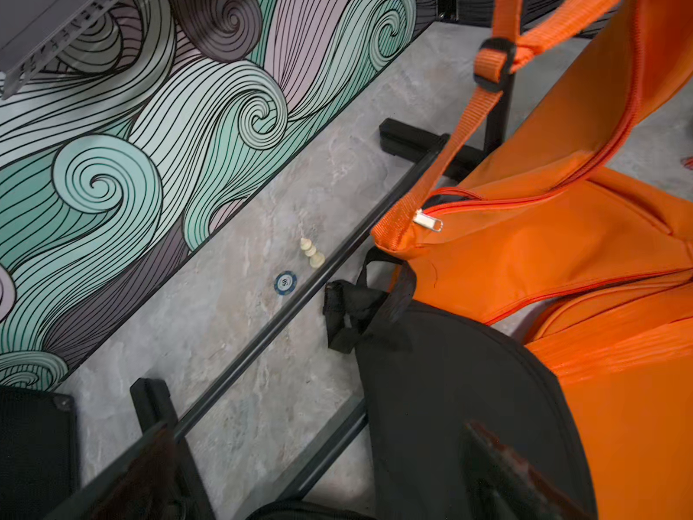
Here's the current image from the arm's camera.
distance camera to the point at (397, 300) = 12 in
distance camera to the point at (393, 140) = 20 in
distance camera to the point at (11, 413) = 14 in
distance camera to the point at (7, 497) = 12 in
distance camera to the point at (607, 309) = 12 in
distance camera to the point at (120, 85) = 16 in
